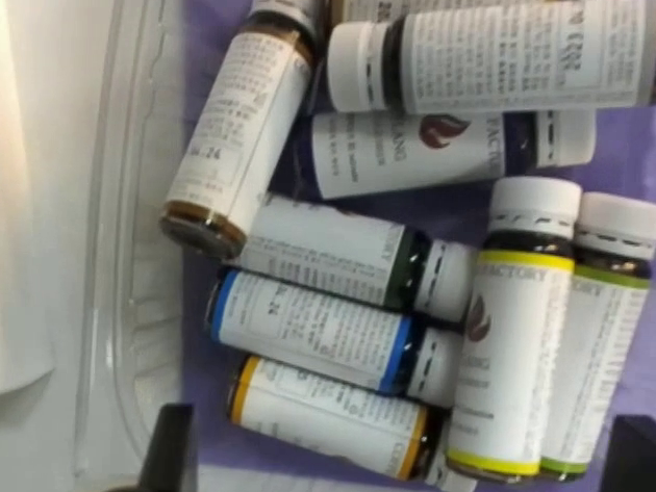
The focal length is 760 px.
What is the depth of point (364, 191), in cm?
21.5
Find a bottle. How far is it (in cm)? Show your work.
Position in the image: (228, 167)
Edges: (209, 95), (291, 128)
Apparent size = √((291 − 209)² + (128 − 95)²) = 88 px
Physical size ≈ 2.3 cm
Depth = focal length × physical size ÷ apparent size = 760 × 2.3 ÷ 88 = 19.9 cm
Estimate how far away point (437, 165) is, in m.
0.204
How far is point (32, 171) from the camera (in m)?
0.259
